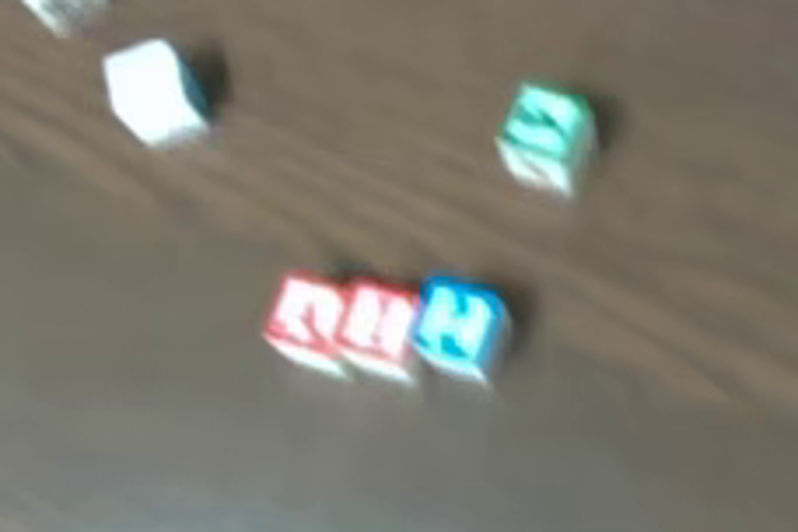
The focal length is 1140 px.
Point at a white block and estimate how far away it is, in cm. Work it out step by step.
Position in the image: (159, 96)
Edge pixels: (131, 45), (179, 142)
Apparent size = √((179 − 131)² + (142 − 45)²) = 108 px
Actual size ≈ 4.6 cm
Depth = focal length × actual size / apparent size = 1140 × 4.6 / 108 = 48.6 cm
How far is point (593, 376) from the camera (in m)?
0.474
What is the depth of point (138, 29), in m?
0.547
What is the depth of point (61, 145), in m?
0.541
